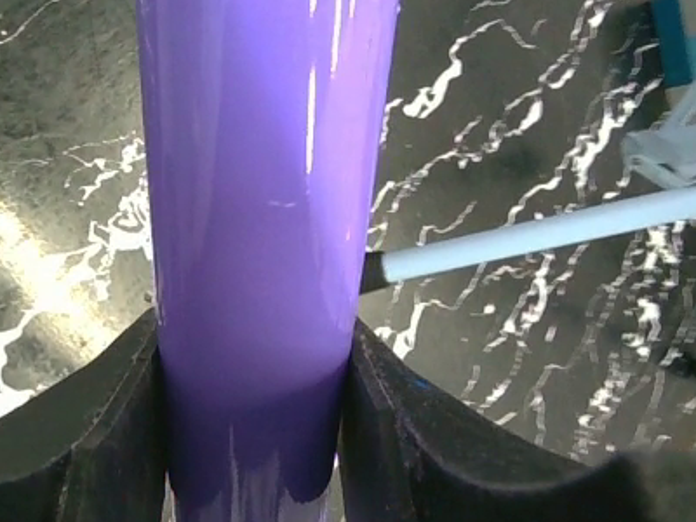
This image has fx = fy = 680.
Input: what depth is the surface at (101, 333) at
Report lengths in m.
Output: 0.255 metres
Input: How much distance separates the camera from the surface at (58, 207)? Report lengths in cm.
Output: 24.4 centimetres
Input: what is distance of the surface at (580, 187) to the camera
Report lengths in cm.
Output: 45.8 centimetres
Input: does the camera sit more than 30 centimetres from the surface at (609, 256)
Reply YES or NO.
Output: YES
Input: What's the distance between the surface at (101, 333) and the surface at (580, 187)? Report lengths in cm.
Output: 32.5 centimetres
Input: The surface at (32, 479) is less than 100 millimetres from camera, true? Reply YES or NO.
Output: YES
